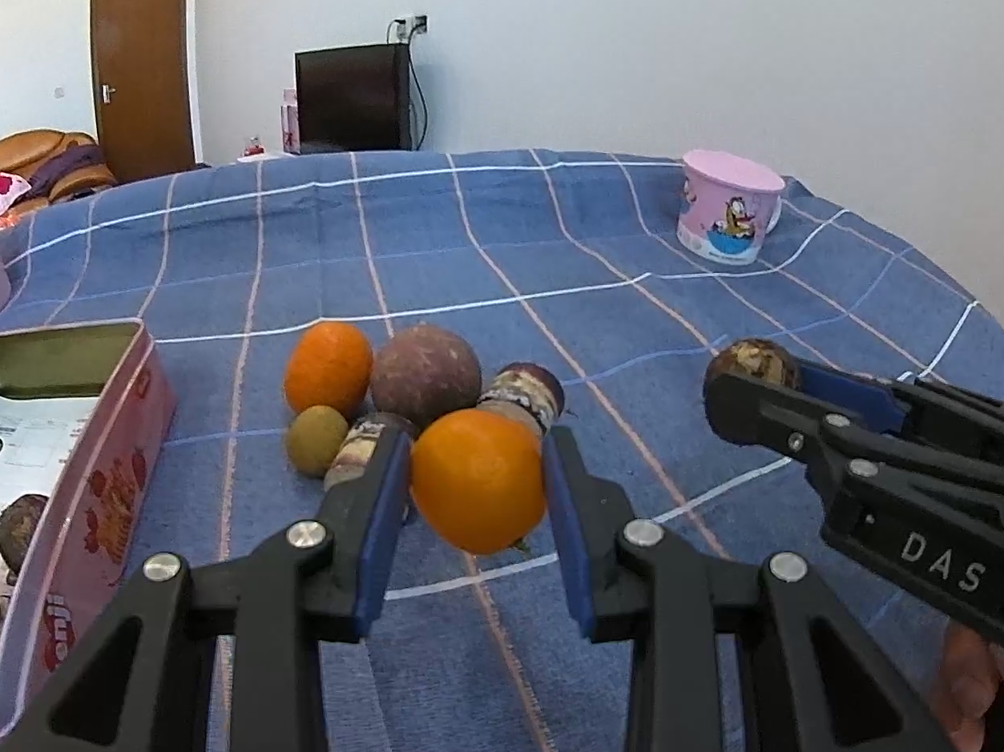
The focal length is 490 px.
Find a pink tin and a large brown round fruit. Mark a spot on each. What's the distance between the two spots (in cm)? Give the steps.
Pink tin: pixel (731, 208), depth ≈ 37.6 cm
Large brown round fruit: pixel (424, 371), depth ≈ 18.8 cm
Offset in the image plane ≈ 26.7 cm
Depth offset = 37.6 - 18.8 = 18.8 cm
Straight-line distance = √(offset in the image plane² + depth offset²) = √(26.7² + 18.8²) = 32.7 cm
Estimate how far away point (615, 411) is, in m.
0.227
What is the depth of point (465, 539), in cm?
11.4
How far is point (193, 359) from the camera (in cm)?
24.9
